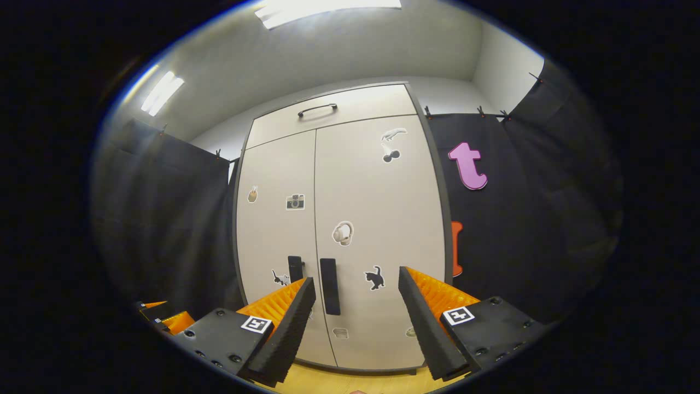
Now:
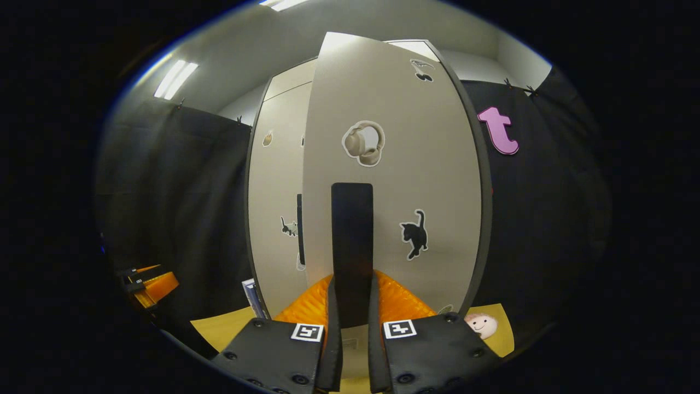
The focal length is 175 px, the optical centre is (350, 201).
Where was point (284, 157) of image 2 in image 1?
[270, 216]
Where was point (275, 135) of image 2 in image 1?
[260, 192]
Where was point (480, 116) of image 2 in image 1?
[450, 154]
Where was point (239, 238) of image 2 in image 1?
[223, 273]
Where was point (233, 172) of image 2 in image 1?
[213, 208]
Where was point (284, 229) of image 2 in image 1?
[276, 279]
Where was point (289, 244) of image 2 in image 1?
hidden
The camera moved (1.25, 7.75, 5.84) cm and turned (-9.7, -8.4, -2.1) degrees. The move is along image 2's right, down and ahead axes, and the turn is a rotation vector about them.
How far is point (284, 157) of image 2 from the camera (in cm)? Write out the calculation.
Same point in image 1: (270, 216)
Lens distortion: too large to triangulate
Depth by eye ≈ 36.1 cm
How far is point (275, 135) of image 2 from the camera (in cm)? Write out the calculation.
Same point in image 1: (260, 192)
Lens distortion: too large to triangulate
Depth by eye ≈ 37.7 cm
